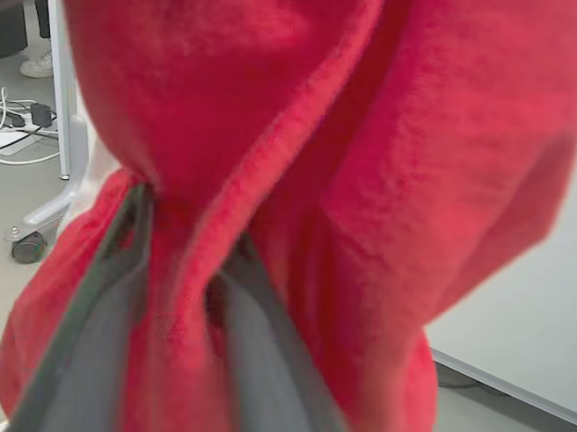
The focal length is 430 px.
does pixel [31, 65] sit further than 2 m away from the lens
no
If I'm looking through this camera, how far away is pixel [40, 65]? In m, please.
1.53
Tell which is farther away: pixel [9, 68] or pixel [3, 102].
pixel [9, 68]
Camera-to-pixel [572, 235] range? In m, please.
0.55
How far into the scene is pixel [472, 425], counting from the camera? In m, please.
0.70
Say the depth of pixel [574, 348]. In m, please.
0.61
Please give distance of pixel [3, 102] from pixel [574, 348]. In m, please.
1.49
